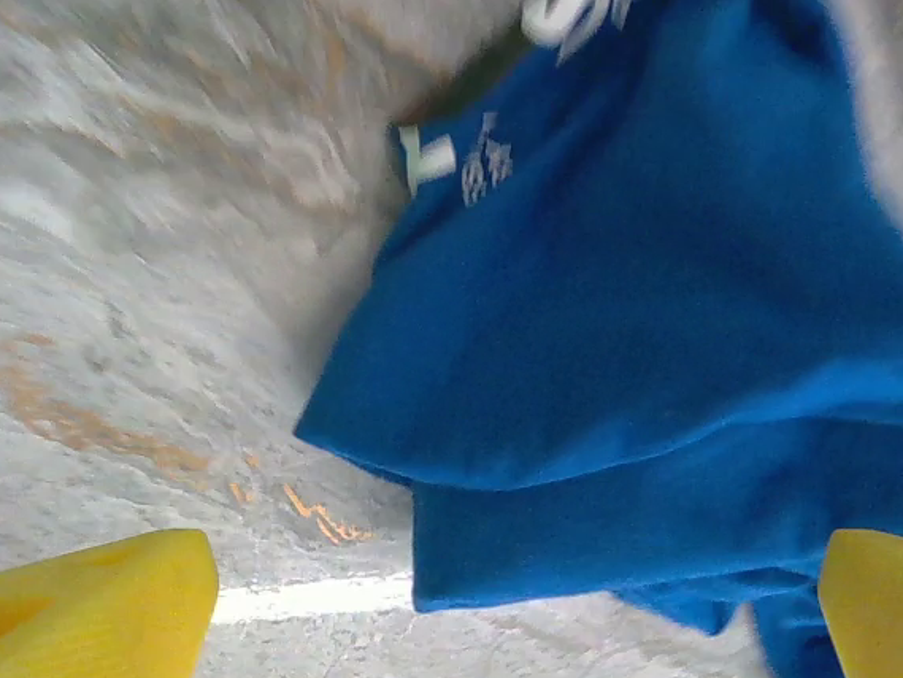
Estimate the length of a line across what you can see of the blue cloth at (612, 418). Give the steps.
Physical size ≈ 15.0 cm
Endpoints: (414, 585), (875, 198)
Size in the image = √((875 - 414)² + (585 - 198)²) = 602 px
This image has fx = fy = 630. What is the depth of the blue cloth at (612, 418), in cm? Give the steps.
Distance = focal length · physical size / size in the image = 630 · 15.0 / 602 = 15.7 cm
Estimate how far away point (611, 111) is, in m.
0.18
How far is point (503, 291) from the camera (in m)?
0.17
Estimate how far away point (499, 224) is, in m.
0.17
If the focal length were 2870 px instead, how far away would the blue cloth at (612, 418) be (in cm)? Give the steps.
Distance = focal length · physical size / size in the image = 2870 · 15.0 / 602 = 71.5 cm
